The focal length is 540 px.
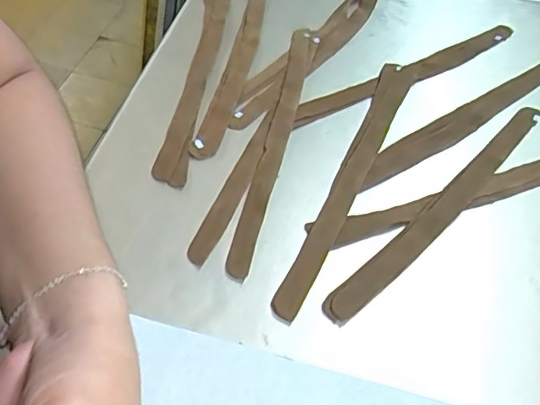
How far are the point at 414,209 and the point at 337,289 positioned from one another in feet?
0.333

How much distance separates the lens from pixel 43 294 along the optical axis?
0.226 meters

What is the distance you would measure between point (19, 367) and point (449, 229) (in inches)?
13.46

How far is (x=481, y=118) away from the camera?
20.96 inches

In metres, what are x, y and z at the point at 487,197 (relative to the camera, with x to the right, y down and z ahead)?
(0.179, -0.004, 0.469)

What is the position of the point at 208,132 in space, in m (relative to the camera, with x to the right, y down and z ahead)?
(-0.054, -0.062, 0.471)

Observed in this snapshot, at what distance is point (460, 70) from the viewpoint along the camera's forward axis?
587 millimetres

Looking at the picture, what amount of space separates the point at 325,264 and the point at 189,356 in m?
0.123

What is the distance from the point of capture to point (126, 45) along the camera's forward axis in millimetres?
1658

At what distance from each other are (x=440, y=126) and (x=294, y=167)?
152 millimetres

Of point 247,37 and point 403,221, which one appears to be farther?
point 247,37

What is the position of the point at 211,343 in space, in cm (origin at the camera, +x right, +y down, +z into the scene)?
(-3.8, 9.2, 35.4)

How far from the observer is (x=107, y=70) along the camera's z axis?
163.6 cm

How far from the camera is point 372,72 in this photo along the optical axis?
1.824ft

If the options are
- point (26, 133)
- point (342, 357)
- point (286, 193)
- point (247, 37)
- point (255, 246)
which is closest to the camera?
point (26, 133)

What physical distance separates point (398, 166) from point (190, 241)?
0.196 metres

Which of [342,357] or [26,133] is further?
[342,357]

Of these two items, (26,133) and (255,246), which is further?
(255,246)

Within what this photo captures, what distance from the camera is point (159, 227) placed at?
0.405 meters

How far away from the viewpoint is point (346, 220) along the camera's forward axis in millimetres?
435

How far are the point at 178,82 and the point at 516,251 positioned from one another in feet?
1.069

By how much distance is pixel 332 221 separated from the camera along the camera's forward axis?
43.3 centimetres

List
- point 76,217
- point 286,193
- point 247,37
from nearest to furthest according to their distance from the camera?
1. point 76,217
2. point 286,193
3. point 247,37
